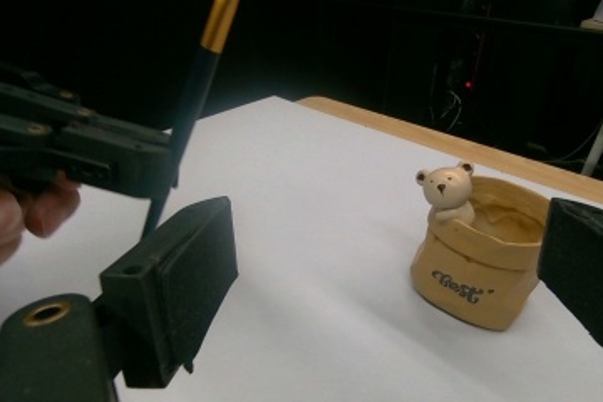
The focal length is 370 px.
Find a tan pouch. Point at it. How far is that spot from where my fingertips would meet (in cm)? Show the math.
Where the fingertips would meet: pixel (383, 222), depth ≈ 11.2 cm
Tan pouch: pixel (474, 275), depth ≈ 21.6 cm
Forward = object depth - fingertip depth = 21.6 - 11.2 = 10.4 cm
Right of the fingertips ≈ 6.3 cm
Down from the fingertips ≈ 3.8 cm
Straight-line distance = √(forward² + right² + down²) = √(10.4² + 6.3² + 3.8²) = 12.7 cm
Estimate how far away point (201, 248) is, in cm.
7.5
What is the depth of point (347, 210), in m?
0.354
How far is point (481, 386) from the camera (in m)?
0.209
